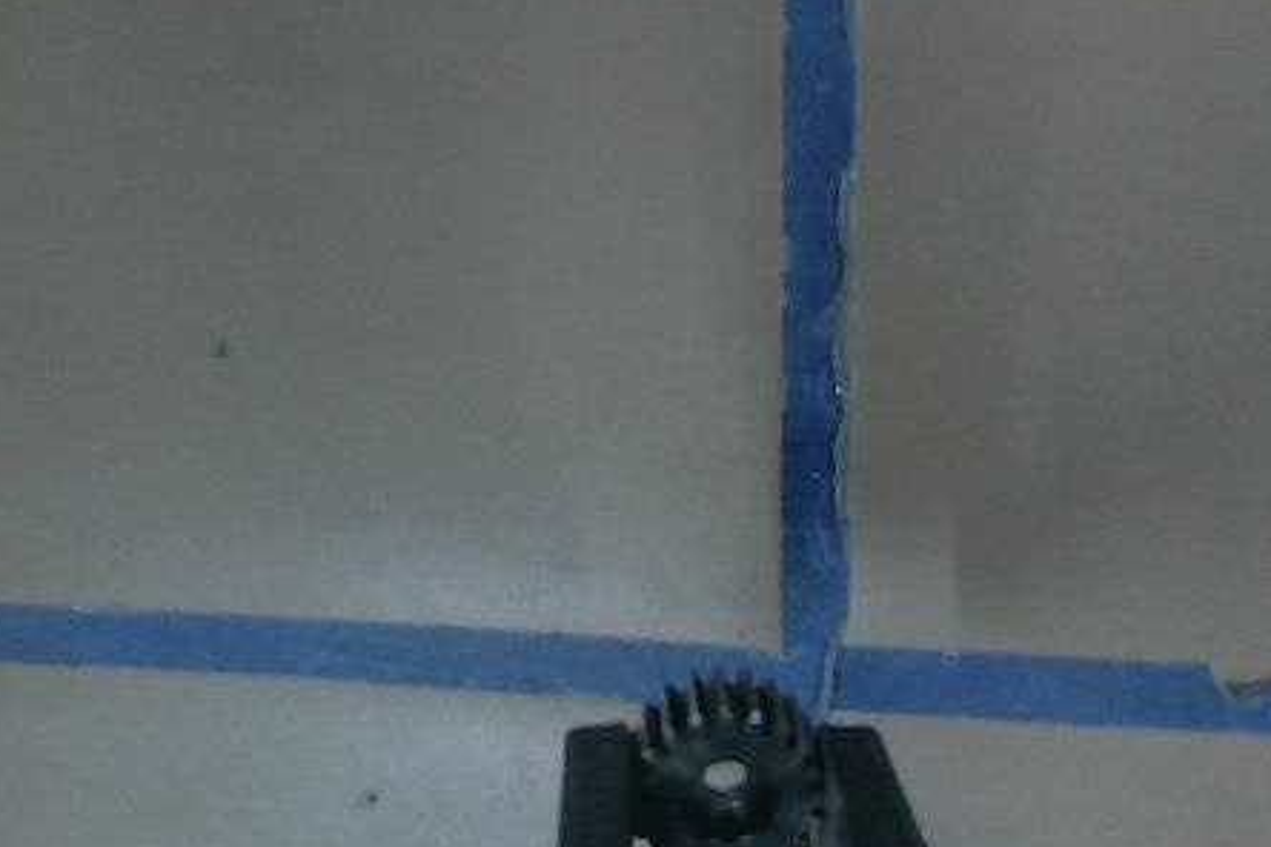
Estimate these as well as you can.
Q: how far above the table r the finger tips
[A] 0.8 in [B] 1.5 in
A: [B]
